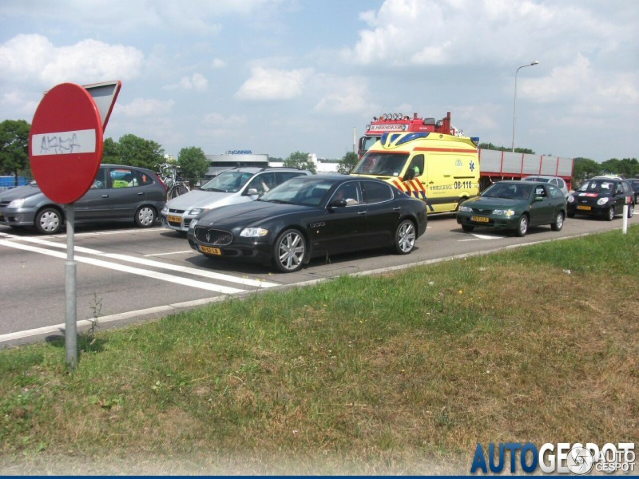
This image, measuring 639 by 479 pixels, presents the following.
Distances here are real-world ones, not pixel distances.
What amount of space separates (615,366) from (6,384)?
4.73 metres

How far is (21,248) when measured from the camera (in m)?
12.5

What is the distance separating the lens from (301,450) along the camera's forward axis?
12.4 ft

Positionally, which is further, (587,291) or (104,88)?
(587,291)

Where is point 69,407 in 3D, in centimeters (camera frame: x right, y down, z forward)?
(-167, 112, 418)

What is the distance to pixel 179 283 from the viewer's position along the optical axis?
9266mm

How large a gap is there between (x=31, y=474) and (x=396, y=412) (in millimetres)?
2274

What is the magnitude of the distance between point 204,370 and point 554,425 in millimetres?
2540

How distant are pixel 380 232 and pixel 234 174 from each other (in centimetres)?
542

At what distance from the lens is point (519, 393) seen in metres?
4.62

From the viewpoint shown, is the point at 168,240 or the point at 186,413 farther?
the point at 168,240

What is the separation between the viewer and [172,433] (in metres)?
3.95

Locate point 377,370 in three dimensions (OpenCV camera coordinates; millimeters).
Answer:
(458, 1041, 4980)

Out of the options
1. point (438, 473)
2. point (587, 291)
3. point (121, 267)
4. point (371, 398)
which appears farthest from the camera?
point (121, 267)

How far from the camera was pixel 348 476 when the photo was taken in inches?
140

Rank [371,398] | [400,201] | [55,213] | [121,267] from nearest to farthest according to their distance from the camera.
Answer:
1. [371,398]
2. [121,267]
3. [400,201]
4. [55,213]

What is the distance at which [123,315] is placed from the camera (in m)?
7.29

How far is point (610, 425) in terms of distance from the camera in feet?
13.8

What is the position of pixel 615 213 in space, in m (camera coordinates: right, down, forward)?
(11.53, -1.02, 24.45)

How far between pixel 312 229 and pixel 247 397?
6362mm

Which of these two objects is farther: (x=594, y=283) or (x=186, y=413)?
(x=594, y=283)

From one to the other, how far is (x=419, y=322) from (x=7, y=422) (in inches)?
147

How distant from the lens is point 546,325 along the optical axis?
6.27 m
